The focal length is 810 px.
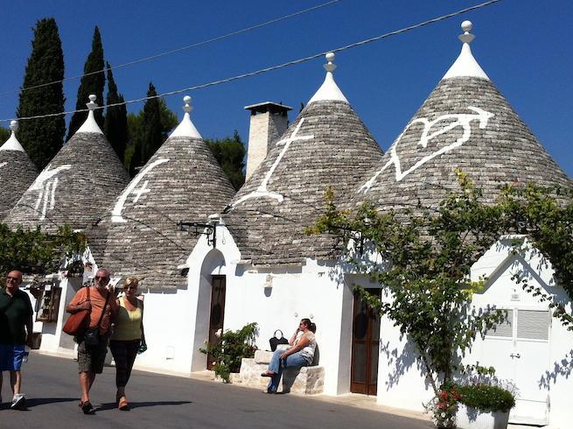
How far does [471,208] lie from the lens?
1335 centimetres

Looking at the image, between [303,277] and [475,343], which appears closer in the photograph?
[475,343]

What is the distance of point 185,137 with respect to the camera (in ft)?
84.0

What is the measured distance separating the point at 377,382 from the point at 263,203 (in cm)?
626

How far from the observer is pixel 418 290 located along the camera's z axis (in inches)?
528

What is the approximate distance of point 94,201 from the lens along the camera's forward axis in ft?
91.1

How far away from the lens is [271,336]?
1711 cm

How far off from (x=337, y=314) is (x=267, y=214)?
15.0 ft

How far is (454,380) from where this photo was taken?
1302 centimetres

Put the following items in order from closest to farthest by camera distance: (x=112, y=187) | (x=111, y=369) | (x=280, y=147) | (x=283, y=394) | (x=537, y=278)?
(x=537, y=278) < (x=283, y=394) < (x=111, y=369) < (x=280, y=147) < (x=112, y=187)

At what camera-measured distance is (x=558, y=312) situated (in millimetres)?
11675

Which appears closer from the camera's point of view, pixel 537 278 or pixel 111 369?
pixel 537 278

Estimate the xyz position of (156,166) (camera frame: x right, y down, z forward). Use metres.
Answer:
(-4.03, -1.48, 24.99)

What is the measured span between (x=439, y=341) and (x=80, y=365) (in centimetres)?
594

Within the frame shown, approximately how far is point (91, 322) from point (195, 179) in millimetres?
14753

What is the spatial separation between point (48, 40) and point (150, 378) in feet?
126

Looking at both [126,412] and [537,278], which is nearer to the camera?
[126,412]

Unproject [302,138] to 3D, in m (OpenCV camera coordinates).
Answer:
(0.41, -1.96, 20.87)

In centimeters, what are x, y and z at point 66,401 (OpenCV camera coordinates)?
(-297, 252, 1095)

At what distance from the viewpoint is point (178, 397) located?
1259cm

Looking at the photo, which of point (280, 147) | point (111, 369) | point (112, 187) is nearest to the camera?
point (111, 369)

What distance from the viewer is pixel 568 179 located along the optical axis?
16.8 metres

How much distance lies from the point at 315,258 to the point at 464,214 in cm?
378
